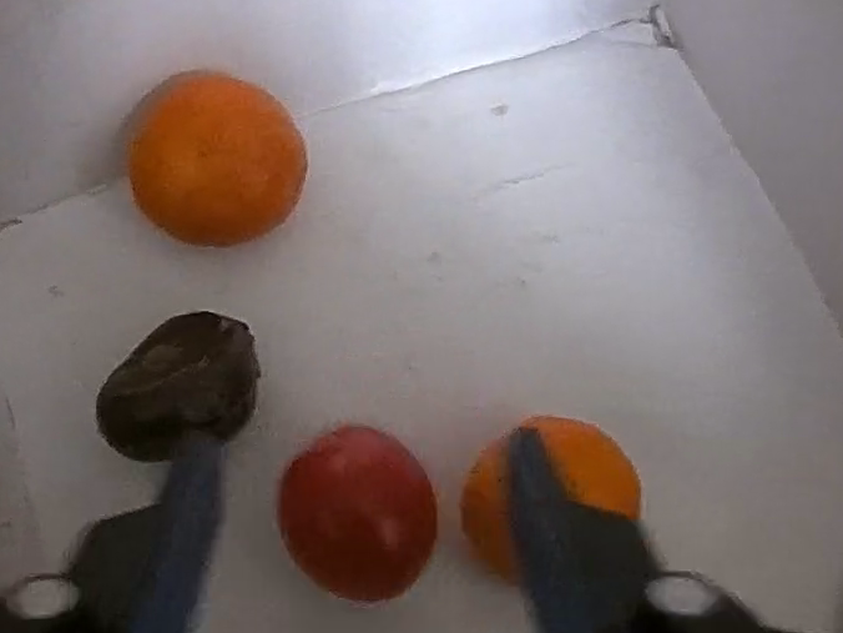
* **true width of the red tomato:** 0.037 metres
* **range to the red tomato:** 0.151 metres
